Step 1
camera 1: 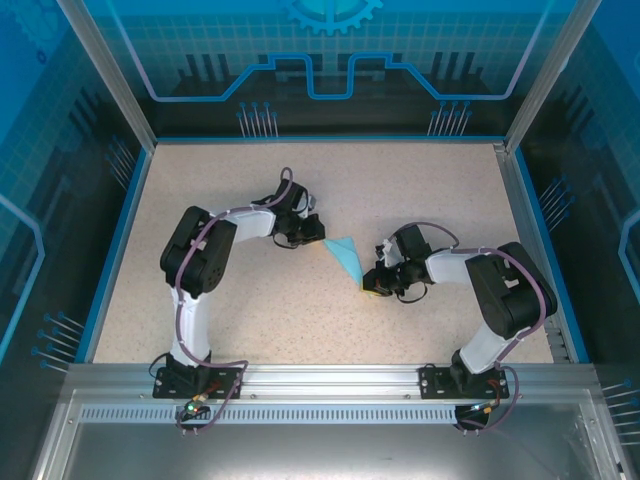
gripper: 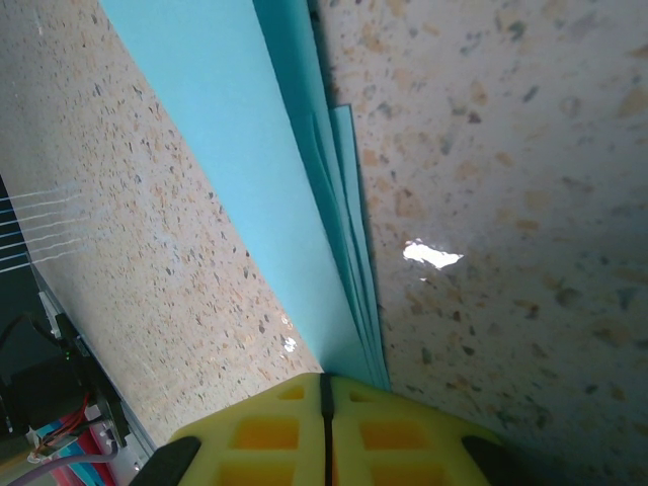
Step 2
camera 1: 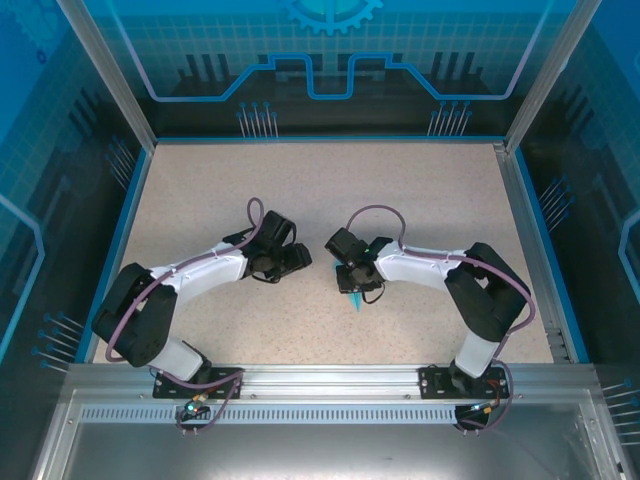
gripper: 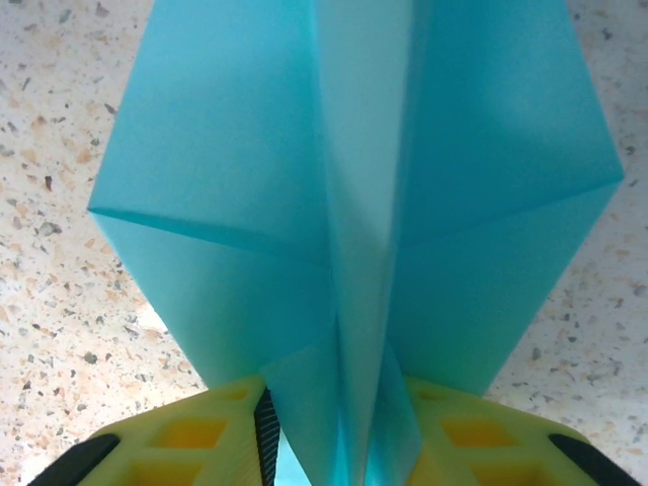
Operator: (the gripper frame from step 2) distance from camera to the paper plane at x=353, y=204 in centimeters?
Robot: 7.8 centimetres
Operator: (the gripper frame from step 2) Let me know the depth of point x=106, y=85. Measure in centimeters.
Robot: 9.3 centimetres
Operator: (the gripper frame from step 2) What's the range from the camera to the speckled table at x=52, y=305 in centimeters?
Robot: 10.7 centimetres
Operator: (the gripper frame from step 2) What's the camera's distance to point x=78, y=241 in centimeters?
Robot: 10.2 centimetres
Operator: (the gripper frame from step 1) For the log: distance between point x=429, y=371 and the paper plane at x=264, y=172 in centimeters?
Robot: 4.9 centimetres
